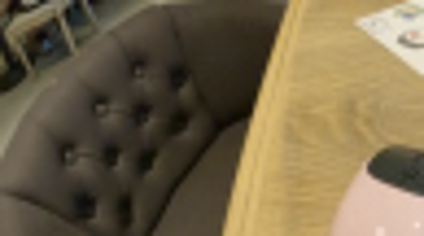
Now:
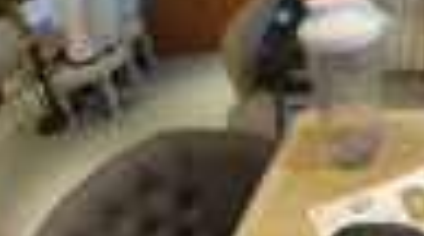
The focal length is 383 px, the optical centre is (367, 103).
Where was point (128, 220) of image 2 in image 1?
[115, 107]
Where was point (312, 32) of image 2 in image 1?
out of view
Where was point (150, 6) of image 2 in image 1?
out of view
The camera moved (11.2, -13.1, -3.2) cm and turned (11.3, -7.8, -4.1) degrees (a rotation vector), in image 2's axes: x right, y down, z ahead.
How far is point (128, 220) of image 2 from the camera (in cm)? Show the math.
Same point in image 1: (115, 107)
Lens distortion: too large to triangulate
Depth ≈ 57.3 cm
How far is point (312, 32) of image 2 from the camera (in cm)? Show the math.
Same point in image 1: out of view, so can't triangulate
Depth ≈ 40.5 cm
